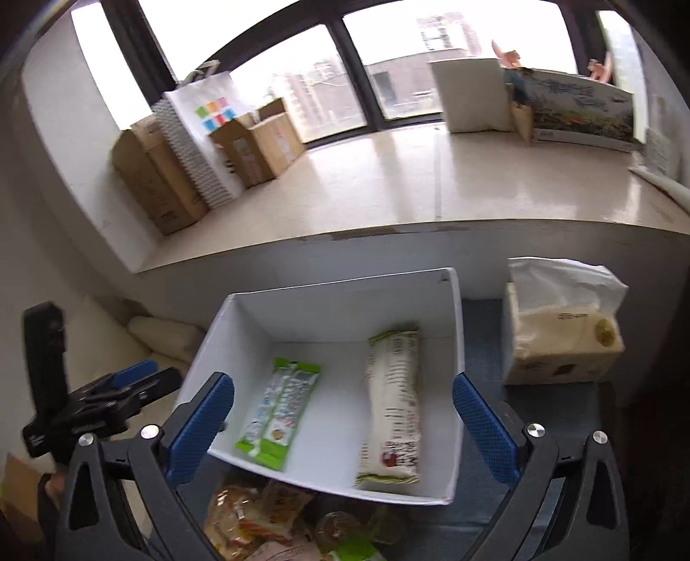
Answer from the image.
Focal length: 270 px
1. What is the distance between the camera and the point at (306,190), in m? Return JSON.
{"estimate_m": 0.496}
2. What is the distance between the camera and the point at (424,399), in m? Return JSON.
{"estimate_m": 0.276}
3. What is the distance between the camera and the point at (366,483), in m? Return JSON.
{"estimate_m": 0.229}
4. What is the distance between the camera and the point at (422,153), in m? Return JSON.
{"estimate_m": 0.438}
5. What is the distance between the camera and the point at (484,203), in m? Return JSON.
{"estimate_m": 0.274}
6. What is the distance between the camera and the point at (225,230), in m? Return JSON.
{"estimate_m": 0.523}
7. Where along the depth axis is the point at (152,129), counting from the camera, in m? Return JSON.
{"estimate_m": 0.494}
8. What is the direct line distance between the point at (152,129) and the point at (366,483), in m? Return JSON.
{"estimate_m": 0.916}
